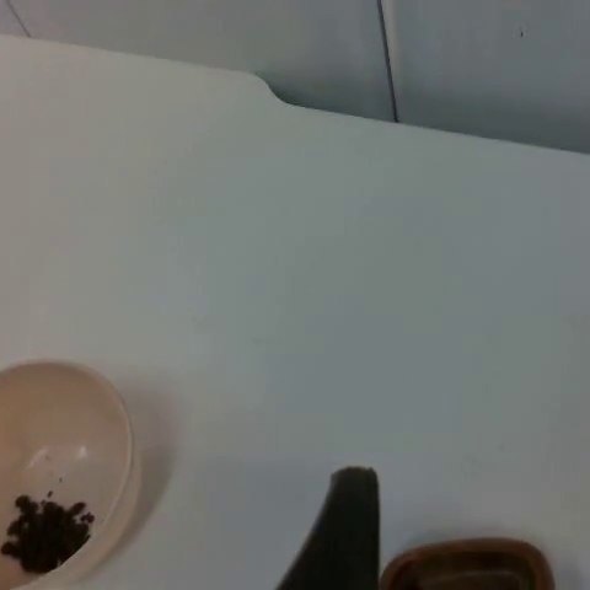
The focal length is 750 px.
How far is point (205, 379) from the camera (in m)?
0.540
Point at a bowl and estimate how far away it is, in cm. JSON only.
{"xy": [37, 472], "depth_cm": 52.1}
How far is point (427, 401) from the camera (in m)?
0.502
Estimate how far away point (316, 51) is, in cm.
64.0
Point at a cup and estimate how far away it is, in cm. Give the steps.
Location: (467, 567)
Edges: (389, 563), (548, 563)
Apparent size = 548 - 389 = 159 px
True size ≈ 8.9 cm
Depth = focal length * true size / apparent size = 750 * 8.9 / 159 = 42.0 cm
